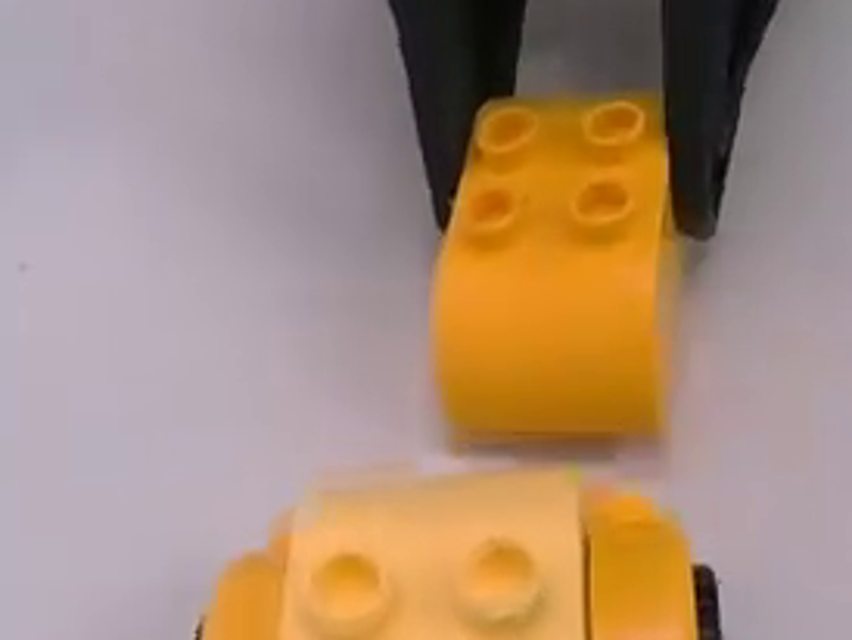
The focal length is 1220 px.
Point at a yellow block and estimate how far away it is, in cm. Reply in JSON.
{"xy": [555, 278], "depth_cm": 16.9}
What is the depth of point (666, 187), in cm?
17.8
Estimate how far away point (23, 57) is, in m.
0.253
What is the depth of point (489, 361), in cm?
17.1
